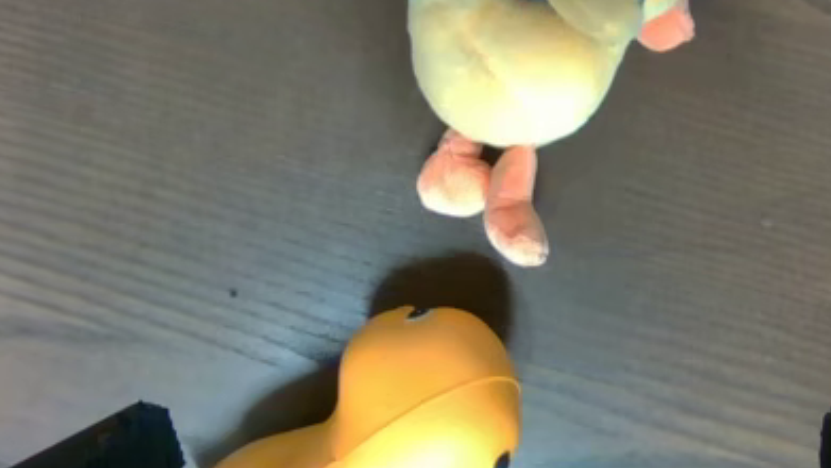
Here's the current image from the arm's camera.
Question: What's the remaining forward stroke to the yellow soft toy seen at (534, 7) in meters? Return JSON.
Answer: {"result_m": 0.139}

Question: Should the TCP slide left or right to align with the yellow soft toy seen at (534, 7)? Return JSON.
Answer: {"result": "right"}

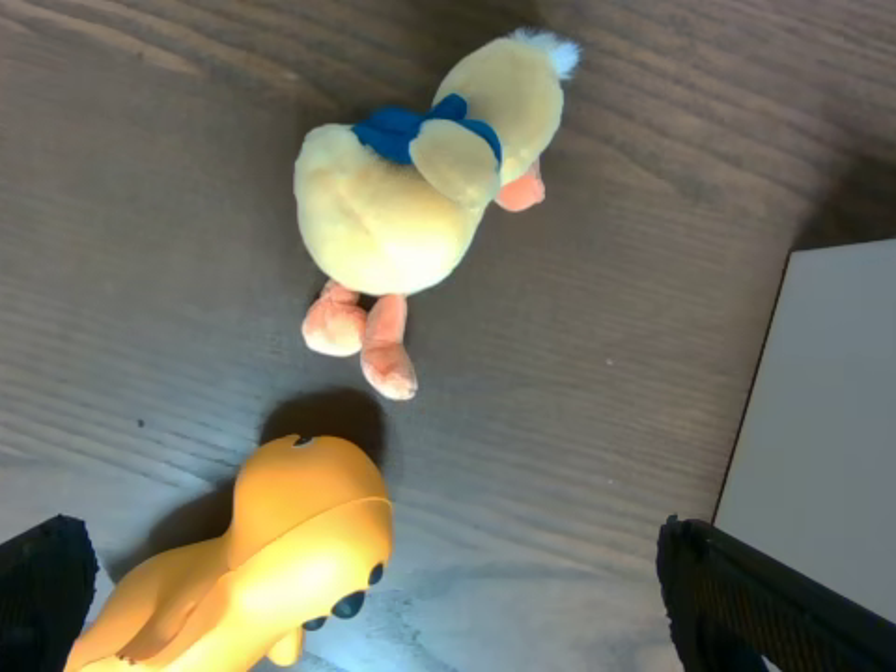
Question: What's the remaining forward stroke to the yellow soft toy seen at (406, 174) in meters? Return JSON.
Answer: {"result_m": 0.139}

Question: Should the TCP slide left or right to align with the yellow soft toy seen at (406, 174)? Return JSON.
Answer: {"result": "right"}

